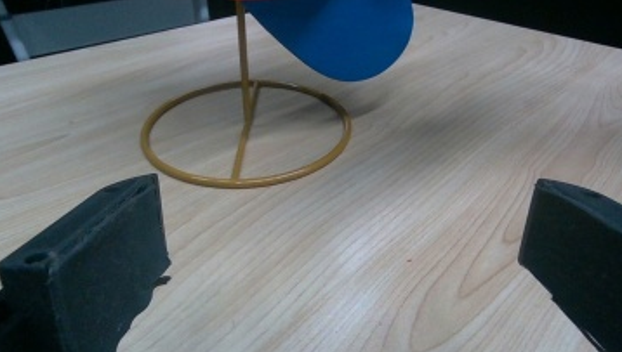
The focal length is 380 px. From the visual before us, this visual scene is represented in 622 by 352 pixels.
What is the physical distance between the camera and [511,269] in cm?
18.8

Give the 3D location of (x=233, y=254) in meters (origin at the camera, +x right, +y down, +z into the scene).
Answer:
(-0.040, 0.040, 0.194)

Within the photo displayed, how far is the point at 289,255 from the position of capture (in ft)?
0.634

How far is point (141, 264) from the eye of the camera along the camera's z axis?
77mm

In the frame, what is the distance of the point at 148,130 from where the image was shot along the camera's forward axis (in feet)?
0.944

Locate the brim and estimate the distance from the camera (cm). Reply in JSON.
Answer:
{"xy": [339, 23], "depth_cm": 26.0}

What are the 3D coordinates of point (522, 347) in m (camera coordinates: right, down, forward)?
(0.087, 0.071, 0.155)

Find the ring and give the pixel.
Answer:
(244, 134)

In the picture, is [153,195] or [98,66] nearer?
[153,195]

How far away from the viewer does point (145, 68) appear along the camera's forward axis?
1.295 feet

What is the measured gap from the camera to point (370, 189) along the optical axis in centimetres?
23.7

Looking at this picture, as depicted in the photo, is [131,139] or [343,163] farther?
[131,139]

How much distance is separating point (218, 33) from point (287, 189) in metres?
0.338

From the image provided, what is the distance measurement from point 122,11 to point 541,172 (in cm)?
175.6

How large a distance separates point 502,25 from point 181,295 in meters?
0.575

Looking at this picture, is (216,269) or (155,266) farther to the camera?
(216,269)

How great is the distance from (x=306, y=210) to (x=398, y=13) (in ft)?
0.517

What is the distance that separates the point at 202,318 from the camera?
164 mm

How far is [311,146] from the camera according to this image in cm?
27.6
